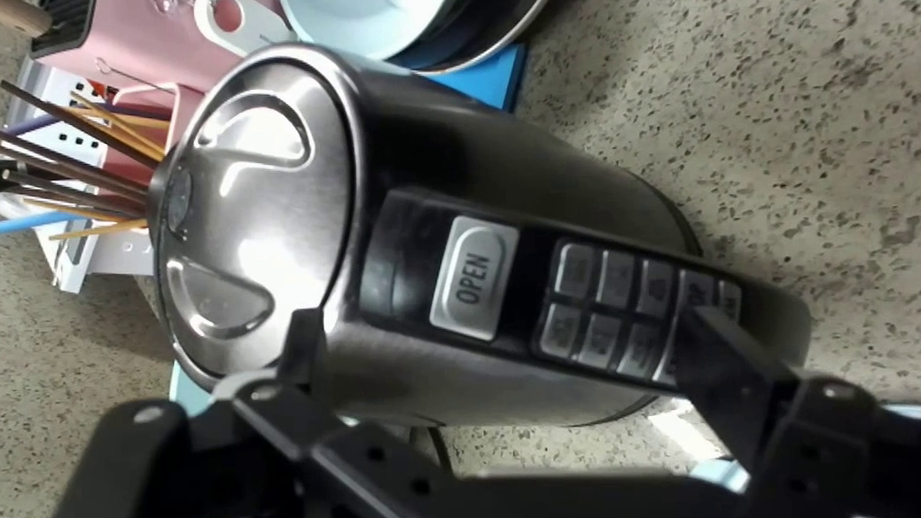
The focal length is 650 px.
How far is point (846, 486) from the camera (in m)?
0.086
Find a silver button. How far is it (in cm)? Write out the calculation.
Position in the image: (577, 256)
Edges: (570, 295), (579, 244)
Size in the image = √((579 − 570)² + (295 − 244)²) = 52 px
True size ≈ 1.3 cm
Distance from the camera = focal length × true size / size in the image = 650 × 1.3 / 52 = 16.2 cm
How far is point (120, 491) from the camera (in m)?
0.089
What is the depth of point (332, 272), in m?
0.170
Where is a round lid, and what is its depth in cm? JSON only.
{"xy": [254, 181], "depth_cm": 20.0}
